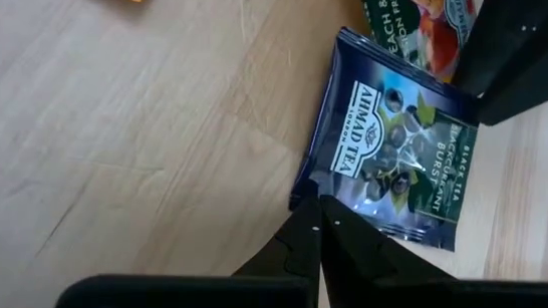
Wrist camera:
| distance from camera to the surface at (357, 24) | 12.2 cm. |
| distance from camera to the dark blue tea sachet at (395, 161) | 11.4 cm. |
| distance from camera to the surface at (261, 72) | 10.3 cm. |
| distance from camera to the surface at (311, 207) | 9.3 cm. |
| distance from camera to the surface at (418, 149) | 11.7 cm. |
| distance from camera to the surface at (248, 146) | 9.8 cm. |
